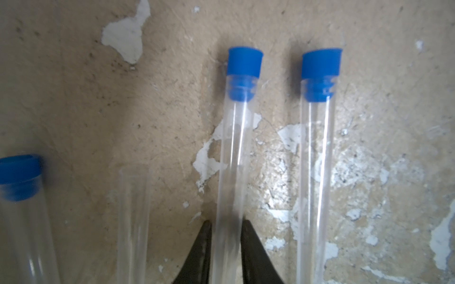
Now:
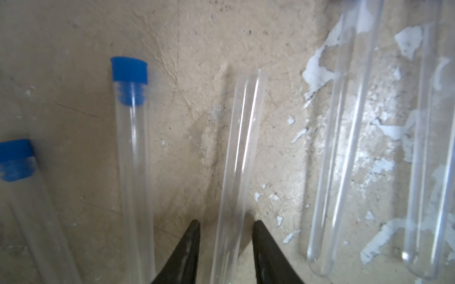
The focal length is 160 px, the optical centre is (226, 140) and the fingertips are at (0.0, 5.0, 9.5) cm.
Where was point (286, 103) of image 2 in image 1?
[180, 189]
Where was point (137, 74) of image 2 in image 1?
[28, 172]
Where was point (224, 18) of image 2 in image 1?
[112, 112]
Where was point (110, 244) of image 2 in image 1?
out of view
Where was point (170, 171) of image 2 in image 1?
[76, 247]
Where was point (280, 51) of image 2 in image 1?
[170, 143]
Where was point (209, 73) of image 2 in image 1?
[103, 161]
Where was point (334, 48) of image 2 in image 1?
[221, 142]
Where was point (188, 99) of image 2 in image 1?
[86, 185]
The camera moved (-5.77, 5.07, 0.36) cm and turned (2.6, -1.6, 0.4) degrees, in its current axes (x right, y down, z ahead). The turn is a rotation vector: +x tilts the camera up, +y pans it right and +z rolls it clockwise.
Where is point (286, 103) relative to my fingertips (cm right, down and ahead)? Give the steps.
Match in image 1: (180, 189)
Lens distortion: small
With the camera's turn undone = (180, 189) rotated by (-2.6, 1.6, -0.4) degrees = (185, 197)
Parallax in x = 185 − 286 = -101 px
Pixels from centre = 185 − 226 = -41 px
Depth = (focal length × move right − pixels from centre × move ahead) ÷ parallax = (160 × (-5.77) − (-41) × 0.36) ÷ (-101) = (-923.2 − (-14.76)) ÷ (-101) = -908.44 ÷ (-101) = 9.0 cm
Right of the camera ≈ 3.4 cm
Down from the camera ≈ -1.9 cm
From the fingertips = (right, down, depth) − fingertips = (3.4, -1.9, 9.0) − (0.0, 5.0, 9.5) = (3.4, -6.9, -0.5) cm
Is that point where the fingertips would close? no
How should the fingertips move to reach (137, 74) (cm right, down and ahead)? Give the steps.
Match in image 1: (28, 172)
Lens distortion: small
With the camera's turn undone = (28, 172) rotated by (-2.6, 1.6, -0.4) degrees = (37, 180)
Parallax in y = 180 − 74 = 106 px
Pixels from centre = 180 − 140 = 40 px
Depth = (focal length × move down − pixels from centre × move ahead) ÷ parallax = (160 × 5.07 − 40 × 0.36) ÷ 106 = (811.2 − 14.4) ÷ 106 = 796.8 ÷ 106 = 7.5 cm
Right of the camera ≈ -4.2 cm
Down from the camera ≈ -2.9 cm
From the fingertips = (right, down, depth) − fingertips = (-4.2, -2.9, 7.5) − (0.0, 5.0, 9.5) = (-4.2, -7.9, -2.0) cm
Is that point where the fingertips would close? no
